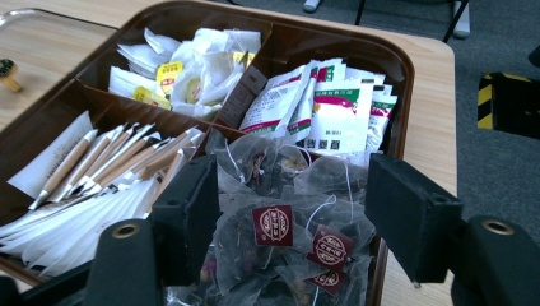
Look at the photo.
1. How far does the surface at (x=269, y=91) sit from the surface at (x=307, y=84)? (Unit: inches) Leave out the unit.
1.6
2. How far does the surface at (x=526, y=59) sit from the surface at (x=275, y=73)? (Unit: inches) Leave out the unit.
62.3
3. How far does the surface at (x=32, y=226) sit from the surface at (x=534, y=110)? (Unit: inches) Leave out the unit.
60.8
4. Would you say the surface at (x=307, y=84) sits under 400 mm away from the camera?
yes
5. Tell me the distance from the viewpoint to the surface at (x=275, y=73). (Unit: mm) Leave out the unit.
289
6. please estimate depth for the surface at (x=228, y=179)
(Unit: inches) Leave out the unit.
6.7
